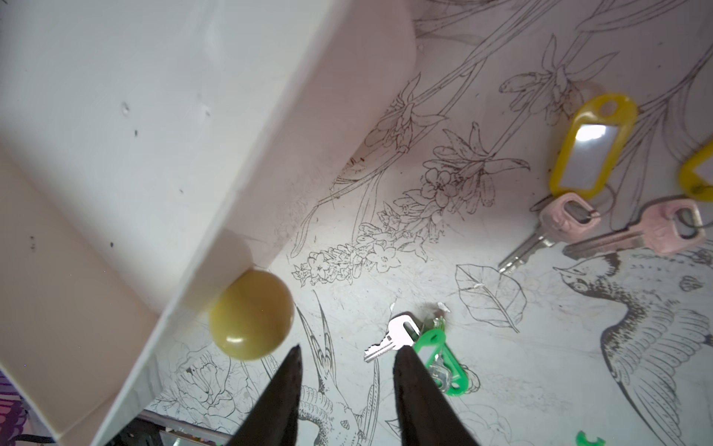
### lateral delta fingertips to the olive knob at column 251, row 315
33 millimeters to the left.

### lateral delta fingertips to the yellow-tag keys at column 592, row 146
112 millimeters to the right.

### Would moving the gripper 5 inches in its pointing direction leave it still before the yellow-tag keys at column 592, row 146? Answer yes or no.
no

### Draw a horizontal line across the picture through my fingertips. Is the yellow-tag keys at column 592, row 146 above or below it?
Above.

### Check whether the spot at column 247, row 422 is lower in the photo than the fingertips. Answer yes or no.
Yes.

